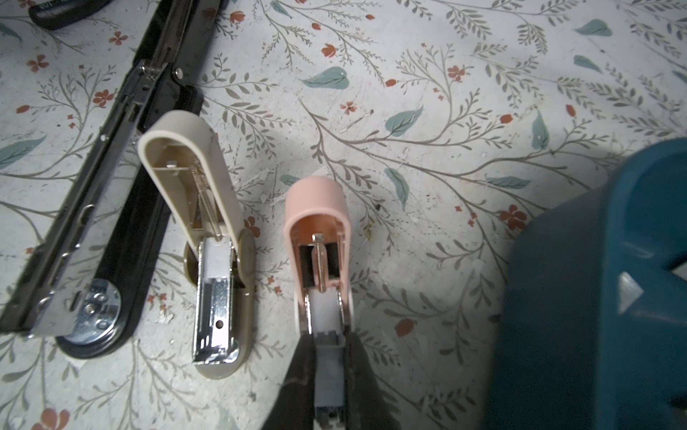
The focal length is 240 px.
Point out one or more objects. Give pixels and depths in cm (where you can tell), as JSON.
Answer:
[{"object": "pink stapler", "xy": [319, 230]}, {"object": "pale grey staple strip", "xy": [329, 372], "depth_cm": 7.4}, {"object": "beige stapler", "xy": [212, 230], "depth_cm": 11.2}]

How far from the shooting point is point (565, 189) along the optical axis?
0.164 metres

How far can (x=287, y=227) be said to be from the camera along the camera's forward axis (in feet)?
0.246

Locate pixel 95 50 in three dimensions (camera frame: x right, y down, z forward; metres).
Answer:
(-0.181, -0.112, 0.163)

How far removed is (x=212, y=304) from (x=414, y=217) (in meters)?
0.118

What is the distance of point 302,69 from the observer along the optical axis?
17.3 cm

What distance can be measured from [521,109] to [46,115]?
1.071ft

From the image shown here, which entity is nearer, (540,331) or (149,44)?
(540,331)

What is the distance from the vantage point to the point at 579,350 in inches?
3.18

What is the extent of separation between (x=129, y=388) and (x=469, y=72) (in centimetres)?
27.8

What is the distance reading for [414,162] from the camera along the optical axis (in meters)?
0.161

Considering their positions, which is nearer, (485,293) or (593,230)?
(593,230)

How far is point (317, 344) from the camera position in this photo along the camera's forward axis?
8.5 centimetres

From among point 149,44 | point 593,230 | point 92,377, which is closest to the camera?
point 593,230

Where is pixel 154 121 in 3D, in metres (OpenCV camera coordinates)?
(-0.105, -0.049, 0.127)

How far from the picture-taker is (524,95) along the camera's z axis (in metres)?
0.183

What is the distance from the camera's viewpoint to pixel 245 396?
11.9 centimetres

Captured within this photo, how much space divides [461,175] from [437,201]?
2.5 centimetres
